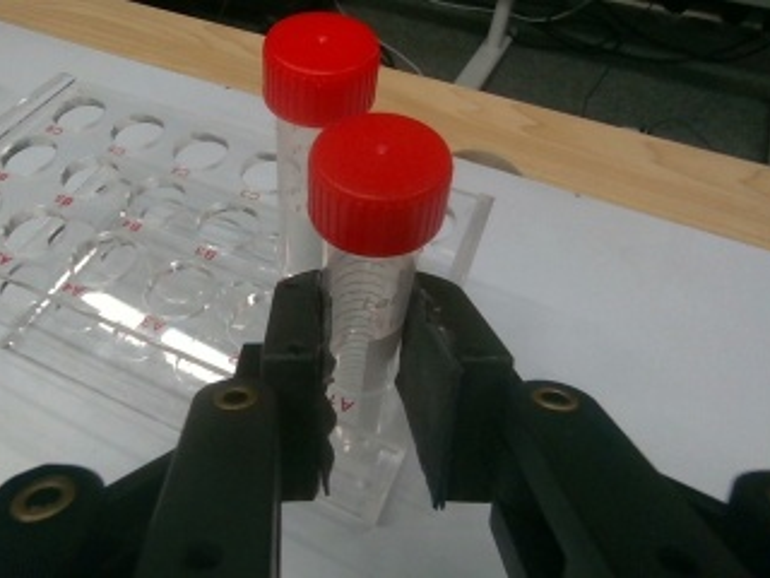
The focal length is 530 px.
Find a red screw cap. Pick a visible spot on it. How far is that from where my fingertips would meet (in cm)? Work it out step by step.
Where the fingertips would meet: pixel (353, 318), depth ≈ 11.2 cm
Red screw cap: pixel (381, 164), depth ≈ 6.2 cm
Ahead = object depth - fingertip depth = 6.2 - 11.2 = -5.0 cm
Right of the fingertips ≈ -0.1 cm
Down from the fingertips ≈ -2.1 cm
Total distance = √(ahead² + right² + down²) = √((-5.0)² + (-0.1)² + (-2.1)²) = 5.4 cm
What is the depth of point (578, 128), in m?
0.317
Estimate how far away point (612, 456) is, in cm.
5.9
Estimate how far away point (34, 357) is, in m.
0.197
